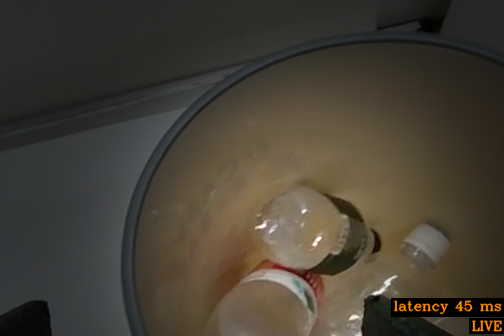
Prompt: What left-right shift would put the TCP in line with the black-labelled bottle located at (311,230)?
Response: 6.6cm to the right

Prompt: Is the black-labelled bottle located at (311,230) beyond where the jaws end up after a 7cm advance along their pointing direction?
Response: yes

